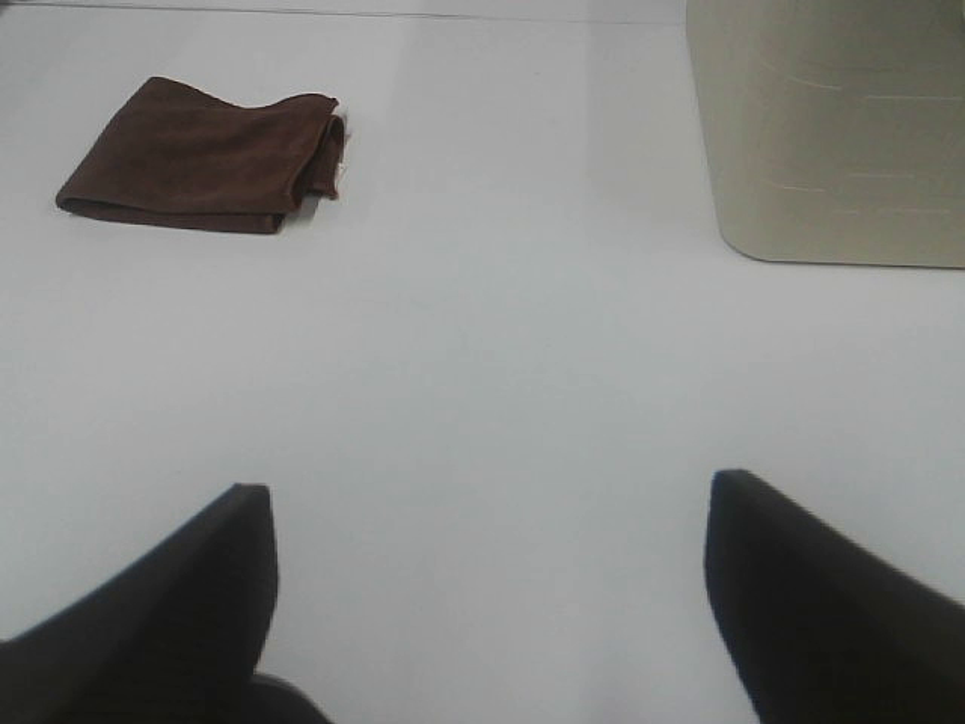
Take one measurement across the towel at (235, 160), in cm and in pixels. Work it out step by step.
Real span ≈ 17.2 cm
Opposite edges: (92, 145), (339, 171)
Span in the image = √((339 − 92)² + (171 − 145)²) = 248 px
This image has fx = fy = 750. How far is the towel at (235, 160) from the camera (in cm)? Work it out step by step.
Distance from the camera = focal length × real span ÷ span in the image = 750 × 17.2 ÷ 248 = 52.0 cm
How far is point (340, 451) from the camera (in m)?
0.399
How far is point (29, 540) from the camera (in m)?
0.371
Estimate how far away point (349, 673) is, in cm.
33.0
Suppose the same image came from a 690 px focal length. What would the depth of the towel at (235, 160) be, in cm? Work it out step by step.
Distance from the camera = focal length × real span ÷ span in the image = 690 × 17.2 ÷ 248 = 47.9 cm
